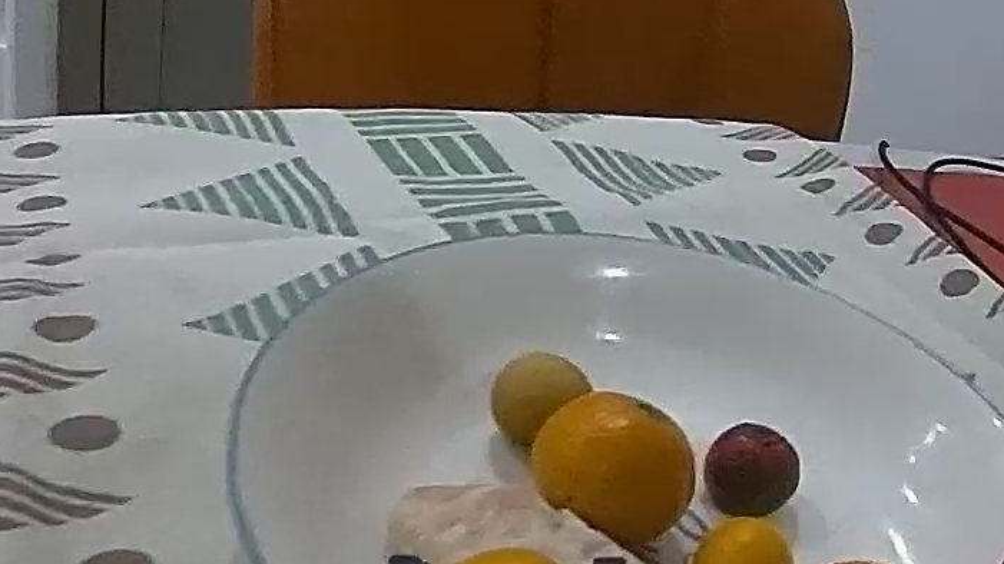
width (the orange @ 607,457) (cm)	3.9
the orange @ 607,457 to the white plate @ 361,404 straight line (cm)	6.3
